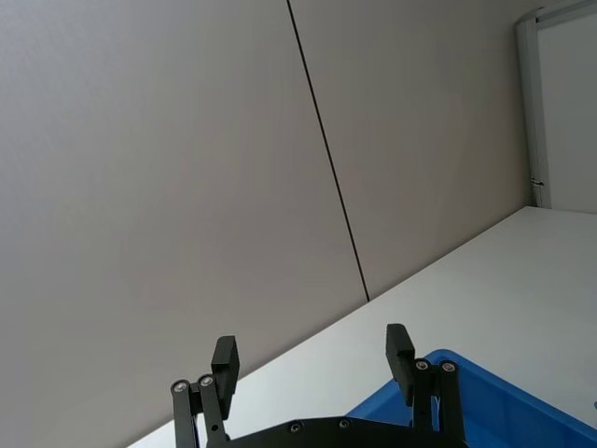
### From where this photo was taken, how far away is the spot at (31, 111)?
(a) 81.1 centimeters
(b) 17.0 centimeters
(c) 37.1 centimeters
(c) 37.1 centimeters

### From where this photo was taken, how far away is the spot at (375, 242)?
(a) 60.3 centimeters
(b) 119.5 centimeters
(a) 60.3 centimeters

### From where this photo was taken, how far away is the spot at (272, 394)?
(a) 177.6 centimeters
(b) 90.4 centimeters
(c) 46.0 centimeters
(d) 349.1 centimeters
(c) 46.0 centimeters

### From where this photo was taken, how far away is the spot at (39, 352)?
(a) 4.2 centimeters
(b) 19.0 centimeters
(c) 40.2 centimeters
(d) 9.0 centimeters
(c) 40.2 centimeters

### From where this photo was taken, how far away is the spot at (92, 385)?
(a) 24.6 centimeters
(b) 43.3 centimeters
(b) 43.3 centimeters

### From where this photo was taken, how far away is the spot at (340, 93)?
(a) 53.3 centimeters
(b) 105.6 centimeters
(a) 53.3 centimeters

